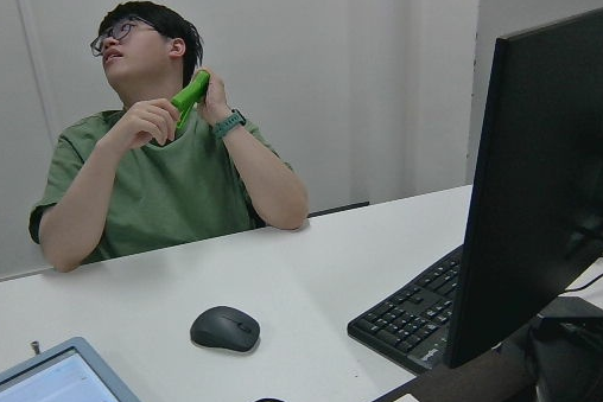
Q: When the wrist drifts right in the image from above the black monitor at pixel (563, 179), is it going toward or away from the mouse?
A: away from
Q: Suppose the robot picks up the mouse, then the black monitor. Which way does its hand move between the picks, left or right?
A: right
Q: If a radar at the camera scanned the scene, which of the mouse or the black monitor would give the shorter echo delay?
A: the black monitor
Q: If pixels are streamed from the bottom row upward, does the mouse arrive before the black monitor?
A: yes
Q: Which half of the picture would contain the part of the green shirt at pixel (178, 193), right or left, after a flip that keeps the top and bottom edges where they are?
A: right
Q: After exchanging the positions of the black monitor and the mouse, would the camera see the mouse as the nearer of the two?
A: yes
